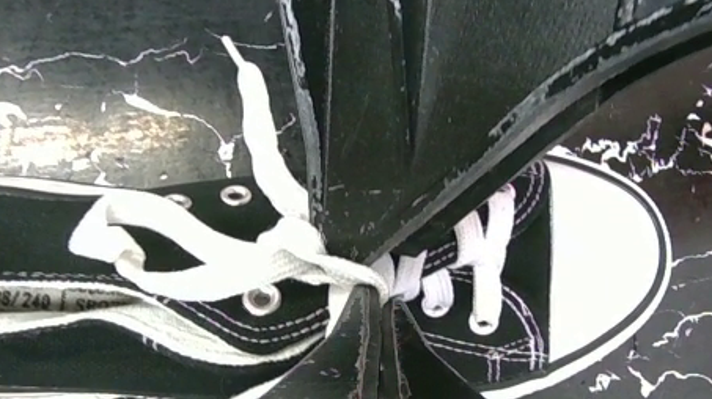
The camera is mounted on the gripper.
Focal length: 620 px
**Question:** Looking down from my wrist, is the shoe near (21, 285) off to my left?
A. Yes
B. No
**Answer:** A.

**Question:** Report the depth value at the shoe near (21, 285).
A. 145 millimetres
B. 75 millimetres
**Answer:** A.

